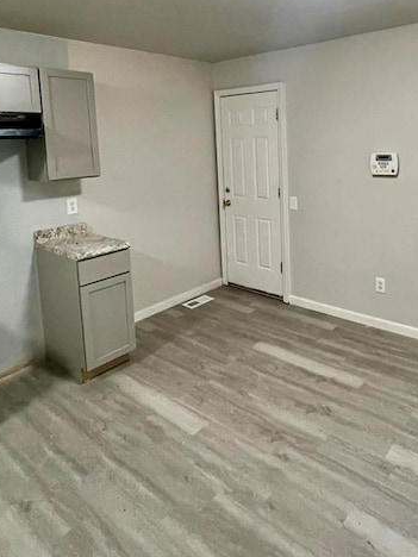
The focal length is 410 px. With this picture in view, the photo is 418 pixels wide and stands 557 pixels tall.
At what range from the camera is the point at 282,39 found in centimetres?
296

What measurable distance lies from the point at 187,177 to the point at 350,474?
2.89m

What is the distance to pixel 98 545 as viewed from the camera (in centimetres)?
202

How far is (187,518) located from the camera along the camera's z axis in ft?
6.80

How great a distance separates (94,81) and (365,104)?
2182 millimetres

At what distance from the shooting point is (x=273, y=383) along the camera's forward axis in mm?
2913

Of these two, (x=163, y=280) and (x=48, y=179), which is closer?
(x=48, y=179)

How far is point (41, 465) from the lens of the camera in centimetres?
249

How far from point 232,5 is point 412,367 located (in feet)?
8.80

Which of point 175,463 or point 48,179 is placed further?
point 48,179

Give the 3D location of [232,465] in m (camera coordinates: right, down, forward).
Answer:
(0.15, 0.89, 2.31)

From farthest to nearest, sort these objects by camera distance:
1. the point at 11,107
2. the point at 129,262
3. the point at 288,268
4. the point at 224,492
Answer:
1. the point at 288,268
2. the point at 129,262
3. the point at 11,107
4. the point at 224,492

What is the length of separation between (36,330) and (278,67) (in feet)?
9.66

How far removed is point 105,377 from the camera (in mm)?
3224

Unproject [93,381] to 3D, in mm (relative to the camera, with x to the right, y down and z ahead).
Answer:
(-758, 645, 3195)

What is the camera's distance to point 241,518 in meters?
2.03

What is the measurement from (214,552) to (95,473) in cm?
77

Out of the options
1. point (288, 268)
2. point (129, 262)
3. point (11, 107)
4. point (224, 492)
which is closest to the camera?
point (224, 492)

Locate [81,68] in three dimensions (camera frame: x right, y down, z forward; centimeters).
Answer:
(-100, -167, 311)

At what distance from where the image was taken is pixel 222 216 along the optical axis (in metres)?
4.45

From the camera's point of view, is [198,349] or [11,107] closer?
[11,107]

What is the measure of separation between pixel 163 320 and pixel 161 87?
7.05 feet

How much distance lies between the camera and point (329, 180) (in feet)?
11.1
